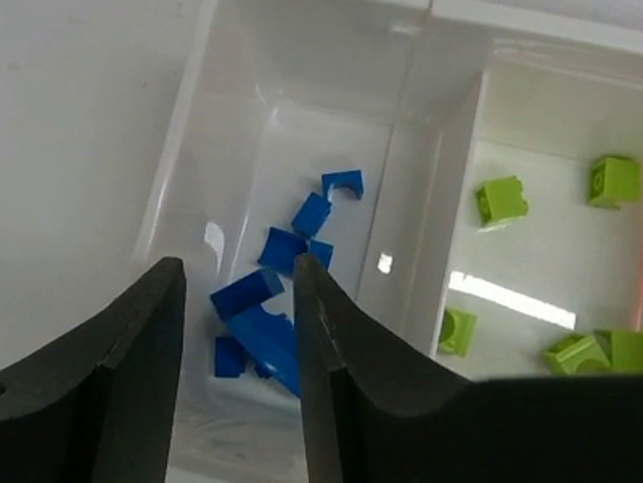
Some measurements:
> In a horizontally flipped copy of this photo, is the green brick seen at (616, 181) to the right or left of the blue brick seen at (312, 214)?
Left
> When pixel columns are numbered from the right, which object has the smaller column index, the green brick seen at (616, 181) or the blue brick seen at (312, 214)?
The green brick
